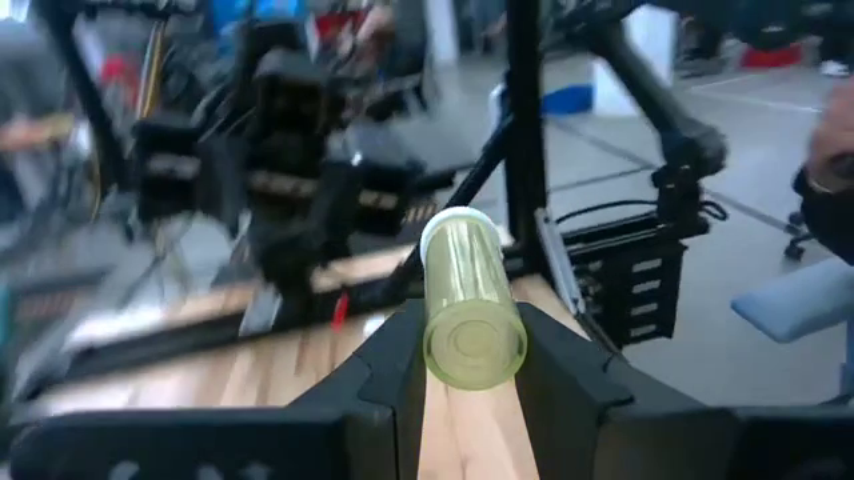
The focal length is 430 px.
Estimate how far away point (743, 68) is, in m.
4.84
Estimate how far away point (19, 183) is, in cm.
343.2
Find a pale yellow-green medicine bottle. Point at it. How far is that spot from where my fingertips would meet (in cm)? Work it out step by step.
Where the fingertips would meet: pixel (471, 319), depth ≈ 11.0 cm
Pale yellow-green medicine bottle: pixel (475, 339), depth ≈ 9.1 cm
Forward = object depth − fingertip depth = 9.1 − 11.0 = -1.9 cm
Right of the fingertips ≈ -0.1 cm
Down from the fingertips ≈ 0.1 cm
Distance = √(forward² + right² + down²) = √((-1.9)² + (-0.1)² + 0.1²) = 1.9 cm
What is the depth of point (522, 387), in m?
0.09
